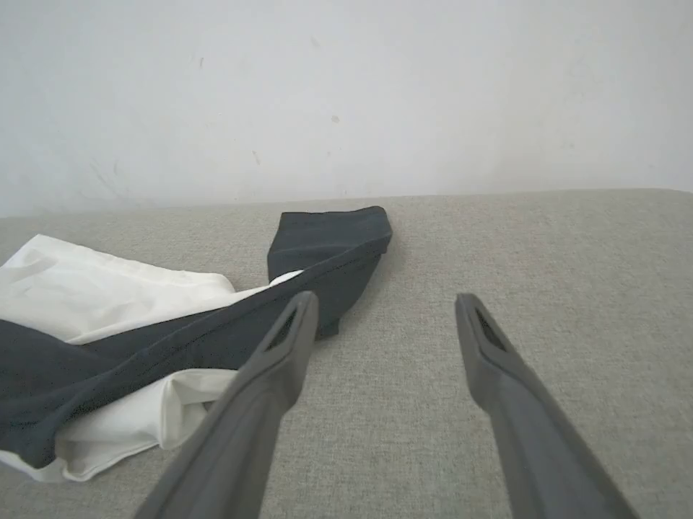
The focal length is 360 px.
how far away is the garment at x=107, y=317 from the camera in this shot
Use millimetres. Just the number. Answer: 262
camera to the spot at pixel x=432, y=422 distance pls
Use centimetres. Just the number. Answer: 18.5
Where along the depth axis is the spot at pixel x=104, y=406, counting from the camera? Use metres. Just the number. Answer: 0.195
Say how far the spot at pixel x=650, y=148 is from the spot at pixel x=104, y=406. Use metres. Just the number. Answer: 0.622
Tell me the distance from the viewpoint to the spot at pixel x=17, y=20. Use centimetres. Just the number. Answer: 44.9
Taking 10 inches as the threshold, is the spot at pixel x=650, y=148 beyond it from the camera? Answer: yes
